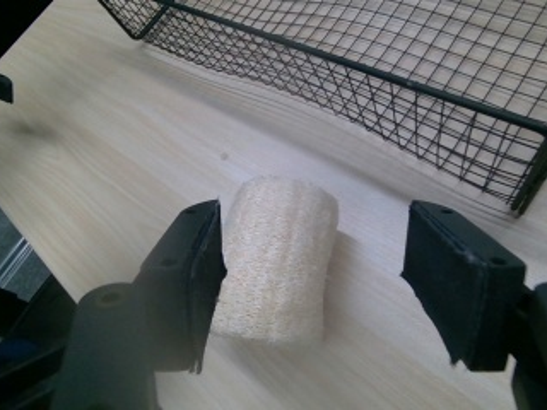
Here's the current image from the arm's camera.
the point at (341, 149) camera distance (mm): 245
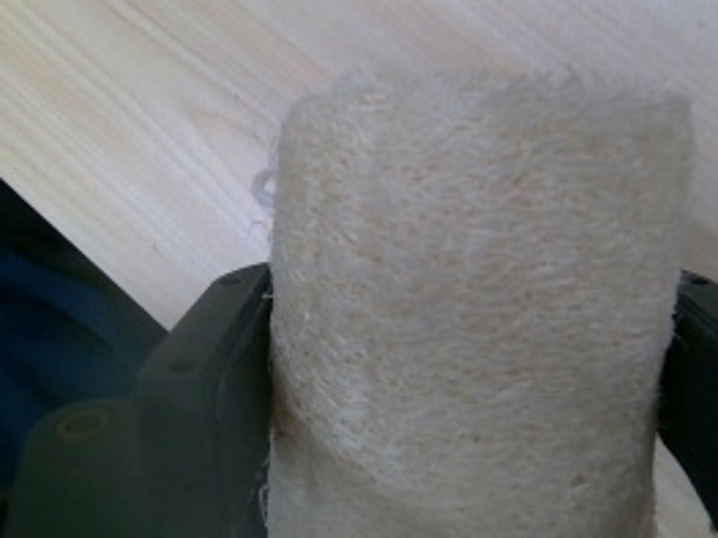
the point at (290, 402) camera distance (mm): 81
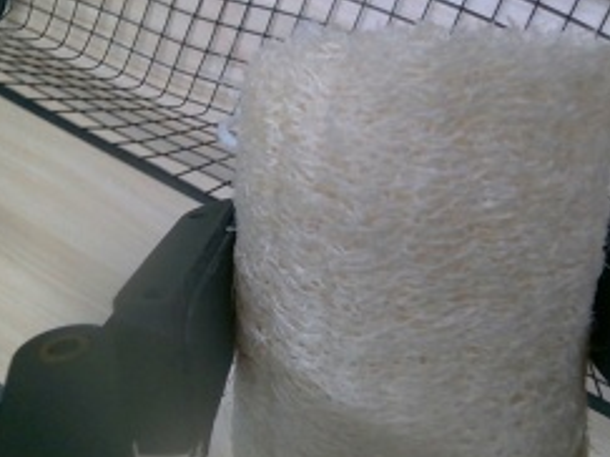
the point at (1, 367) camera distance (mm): 349
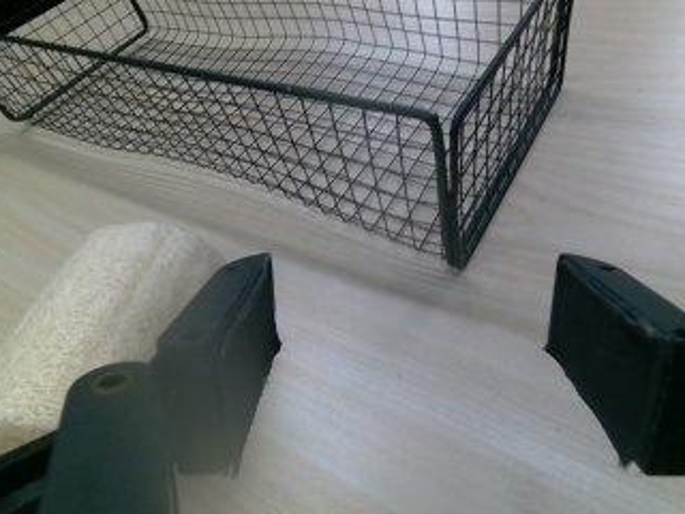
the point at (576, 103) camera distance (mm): 245
